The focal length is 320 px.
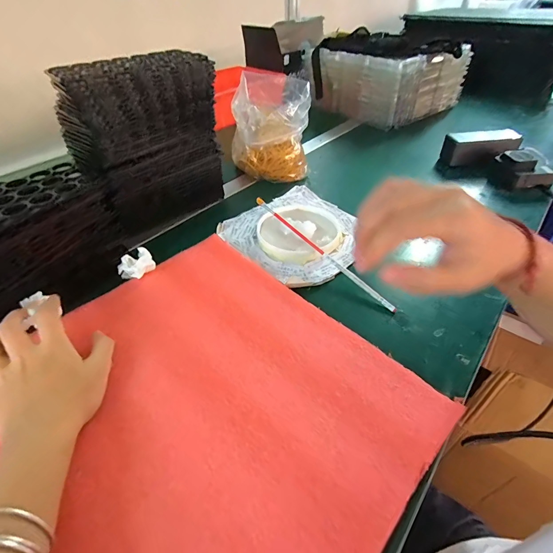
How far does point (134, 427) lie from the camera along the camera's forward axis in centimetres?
27.5

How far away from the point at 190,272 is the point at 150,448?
0.205m

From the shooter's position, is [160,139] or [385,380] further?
[160,139]

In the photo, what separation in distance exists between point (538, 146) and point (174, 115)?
721mm

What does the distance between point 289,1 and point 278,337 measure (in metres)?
1.193

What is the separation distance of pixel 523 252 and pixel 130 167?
454mm

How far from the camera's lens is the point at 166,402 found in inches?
11.35

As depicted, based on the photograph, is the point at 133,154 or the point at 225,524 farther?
the point at 133,154

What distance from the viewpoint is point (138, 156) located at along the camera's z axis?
1.441 ft

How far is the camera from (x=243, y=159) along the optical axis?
0.578 m

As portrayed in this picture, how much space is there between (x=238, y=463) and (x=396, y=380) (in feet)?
0.511

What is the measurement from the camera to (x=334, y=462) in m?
0.248

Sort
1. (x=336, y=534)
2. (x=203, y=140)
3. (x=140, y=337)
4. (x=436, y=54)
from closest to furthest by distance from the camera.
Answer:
1. (x=336, y=534)
2. (x=140, y=337)
3. (x=203, y=140)
4. (x=436, y=54)

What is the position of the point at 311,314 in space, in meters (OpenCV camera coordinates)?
(0.040, 0.042, 0.356)

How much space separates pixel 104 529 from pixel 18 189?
13.89 inches

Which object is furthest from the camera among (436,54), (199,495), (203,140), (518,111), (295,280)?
(518,111)

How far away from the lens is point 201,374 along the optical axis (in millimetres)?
309

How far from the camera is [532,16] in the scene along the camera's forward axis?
0.885 m

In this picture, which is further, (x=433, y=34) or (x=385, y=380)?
(x=433, y=34)

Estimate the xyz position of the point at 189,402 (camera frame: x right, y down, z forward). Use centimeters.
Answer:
(-7.8, 11.4, 28.8)

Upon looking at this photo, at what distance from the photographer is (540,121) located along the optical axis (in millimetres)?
780

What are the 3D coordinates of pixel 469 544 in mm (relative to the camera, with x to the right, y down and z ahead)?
(229, 319, 378)

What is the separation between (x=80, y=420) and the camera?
0.860 ft
